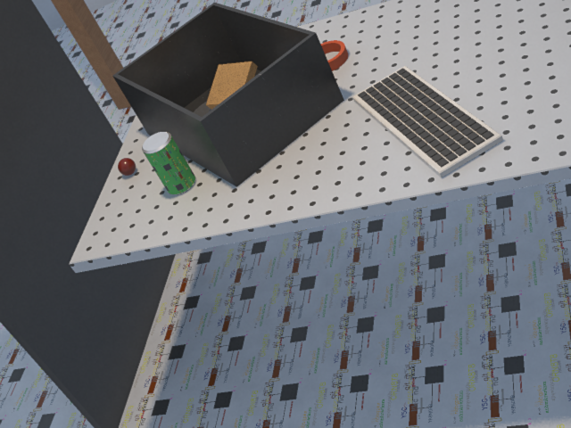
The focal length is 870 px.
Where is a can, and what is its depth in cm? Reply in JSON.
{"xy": [169, 163], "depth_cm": 174.7}
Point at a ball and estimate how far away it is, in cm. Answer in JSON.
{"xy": [127, 166], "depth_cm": 190.6}
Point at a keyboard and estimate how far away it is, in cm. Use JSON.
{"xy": [426, 120], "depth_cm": 163.0}
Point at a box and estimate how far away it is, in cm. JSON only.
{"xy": [229, 80], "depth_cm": 190.5}
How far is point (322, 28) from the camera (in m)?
2.096
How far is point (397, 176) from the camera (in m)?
1.569
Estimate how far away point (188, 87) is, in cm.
205.0
